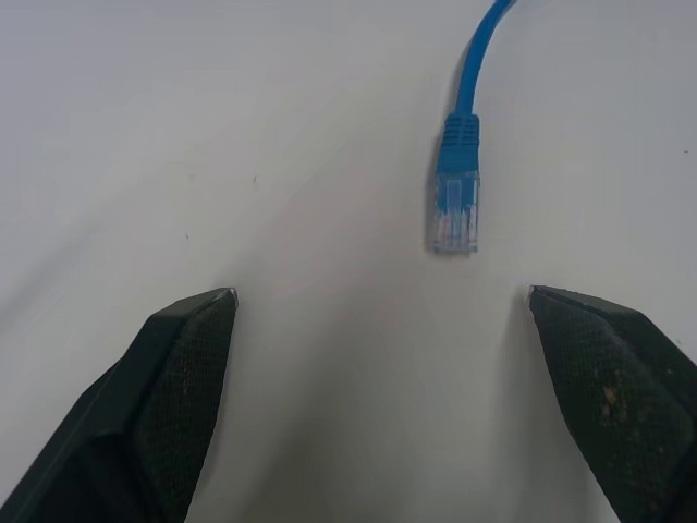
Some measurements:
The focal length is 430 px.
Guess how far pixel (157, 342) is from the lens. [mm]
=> 69mm from the camera.
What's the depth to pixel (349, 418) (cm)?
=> Estimated at 10cm.
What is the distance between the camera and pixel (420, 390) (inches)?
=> Close to 4in.
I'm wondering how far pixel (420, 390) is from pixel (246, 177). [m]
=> approx 0.08m
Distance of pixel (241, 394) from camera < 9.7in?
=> Yep.
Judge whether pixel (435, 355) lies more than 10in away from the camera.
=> Nope.
